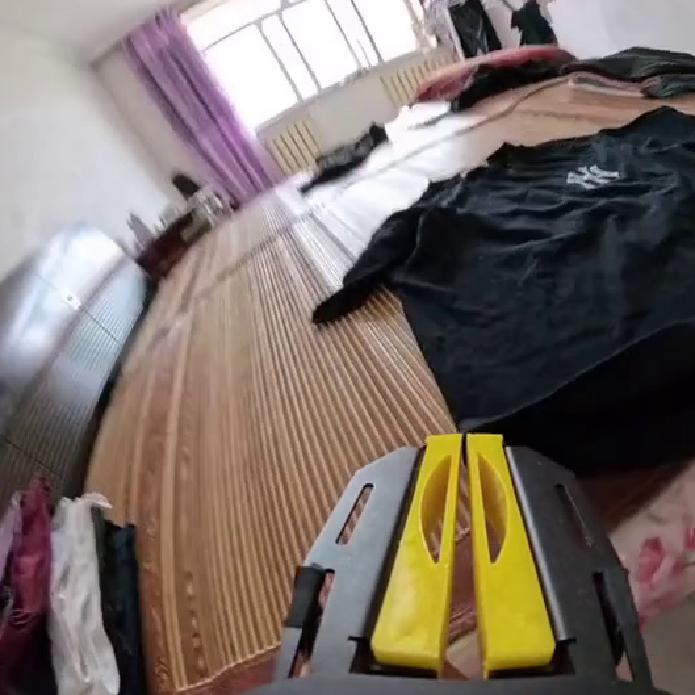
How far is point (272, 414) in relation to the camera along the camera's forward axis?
0.58 m

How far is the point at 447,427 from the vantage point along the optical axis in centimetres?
38.3

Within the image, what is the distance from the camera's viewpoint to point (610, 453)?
0.25 meters

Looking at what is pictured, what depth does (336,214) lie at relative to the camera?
1140mm

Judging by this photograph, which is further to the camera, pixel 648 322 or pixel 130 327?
pixel 130 327

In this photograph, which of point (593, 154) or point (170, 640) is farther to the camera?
point (593, 154)

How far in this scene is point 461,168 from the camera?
0.93m

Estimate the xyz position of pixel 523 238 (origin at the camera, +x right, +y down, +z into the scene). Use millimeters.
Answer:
(277, -193, 562)

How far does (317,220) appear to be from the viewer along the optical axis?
1.21 meters

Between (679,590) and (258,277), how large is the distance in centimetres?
116.5

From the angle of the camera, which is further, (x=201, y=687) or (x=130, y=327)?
(x=130, y=327)

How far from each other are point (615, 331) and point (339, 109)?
524.0 cm

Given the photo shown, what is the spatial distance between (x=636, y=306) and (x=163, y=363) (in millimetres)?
1215

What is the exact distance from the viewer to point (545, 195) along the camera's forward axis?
0.63 meters

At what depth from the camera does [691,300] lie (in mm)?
309

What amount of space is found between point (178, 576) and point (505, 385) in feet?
1.73

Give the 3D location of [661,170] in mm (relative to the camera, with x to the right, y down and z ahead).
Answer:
(570, -400, 522)

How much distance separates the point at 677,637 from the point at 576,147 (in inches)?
47.47

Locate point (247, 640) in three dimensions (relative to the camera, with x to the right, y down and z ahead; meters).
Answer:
(-0.134, 0.305, 0.323)

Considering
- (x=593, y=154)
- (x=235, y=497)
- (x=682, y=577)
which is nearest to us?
(x=682, y=577)

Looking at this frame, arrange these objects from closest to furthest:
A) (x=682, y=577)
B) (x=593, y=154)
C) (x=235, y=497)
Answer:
(x=682, y=577), (x=235, y=497), (x=593, y=154)

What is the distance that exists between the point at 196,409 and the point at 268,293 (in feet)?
1.14

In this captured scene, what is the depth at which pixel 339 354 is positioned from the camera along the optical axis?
1.961ft
